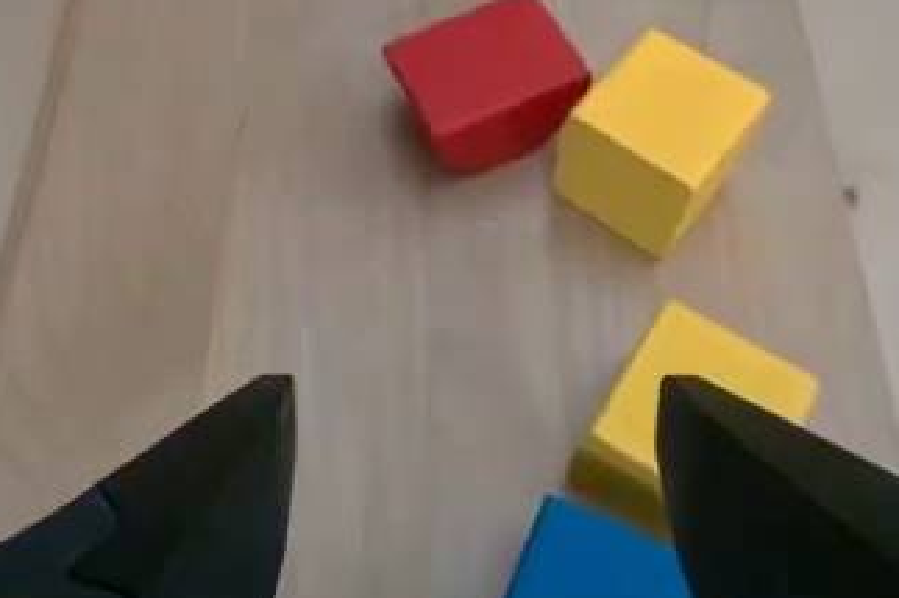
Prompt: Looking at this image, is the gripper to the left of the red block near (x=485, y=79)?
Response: yes

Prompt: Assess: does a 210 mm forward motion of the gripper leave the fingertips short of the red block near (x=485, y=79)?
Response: no

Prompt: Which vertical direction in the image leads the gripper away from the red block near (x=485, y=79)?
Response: down

